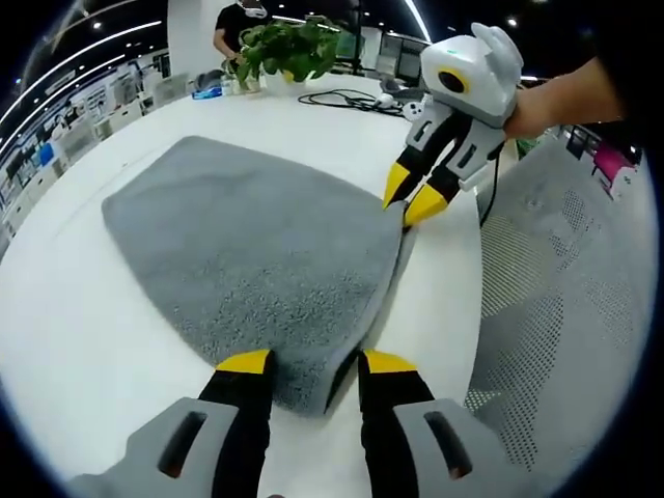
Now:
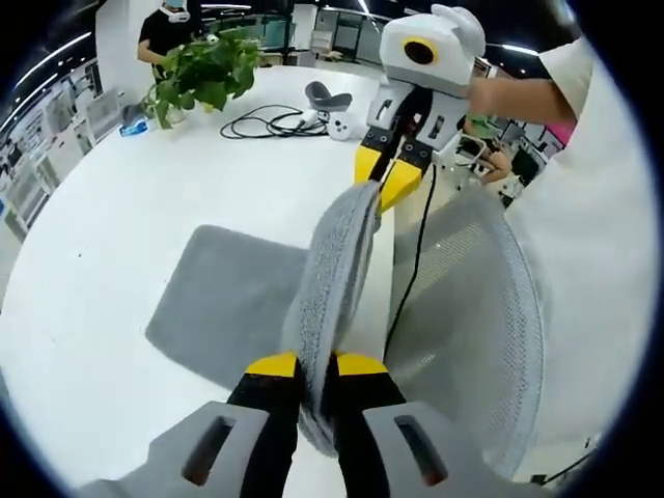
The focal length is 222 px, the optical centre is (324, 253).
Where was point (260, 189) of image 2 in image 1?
[341, 133]
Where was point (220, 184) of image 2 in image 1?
[298, 125]
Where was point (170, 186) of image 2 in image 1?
[244, 122]
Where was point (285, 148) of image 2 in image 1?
[364, 116]
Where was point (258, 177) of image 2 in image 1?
[338, 126]
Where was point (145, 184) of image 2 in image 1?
[217, 121]
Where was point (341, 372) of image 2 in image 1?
on the gripper
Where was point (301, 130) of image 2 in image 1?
[378, 108]
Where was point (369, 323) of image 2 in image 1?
[464, 255]
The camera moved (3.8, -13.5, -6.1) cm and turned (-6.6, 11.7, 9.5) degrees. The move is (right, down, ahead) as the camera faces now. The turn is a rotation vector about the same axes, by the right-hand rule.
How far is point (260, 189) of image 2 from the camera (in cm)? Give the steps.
Same point in image 1: (341, 133)
Lens distortion: too large to triangulate
Estimated depth ≈ 38.6 cm
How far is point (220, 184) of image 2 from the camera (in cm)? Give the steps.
Same point in image 1: (298, 125)
Lens distortion: too large to triangulate
Estimated depth ≈ 38.2 cm
